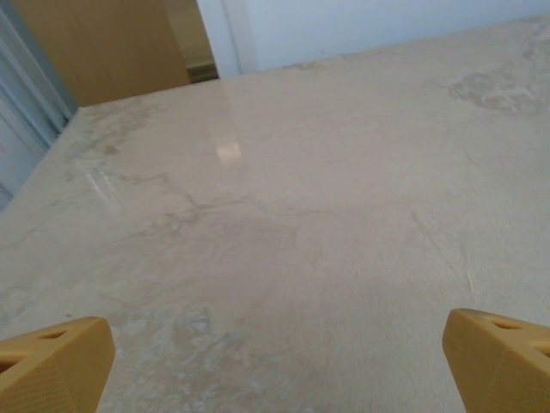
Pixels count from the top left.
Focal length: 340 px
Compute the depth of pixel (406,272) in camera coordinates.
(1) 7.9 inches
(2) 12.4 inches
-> 1
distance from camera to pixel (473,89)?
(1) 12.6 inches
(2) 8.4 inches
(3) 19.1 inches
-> 1
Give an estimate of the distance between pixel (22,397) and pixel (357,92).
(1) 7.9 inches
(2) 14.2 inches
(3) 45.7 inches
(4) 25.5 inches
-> 2
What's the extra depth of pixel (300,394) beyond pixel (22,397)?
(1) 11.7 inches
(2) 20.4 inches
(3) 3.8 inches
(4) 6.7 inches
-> 3
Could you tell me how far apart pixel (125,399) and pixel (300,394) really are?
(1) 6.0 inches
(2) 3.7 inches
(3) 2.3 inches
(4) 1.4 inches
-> 2
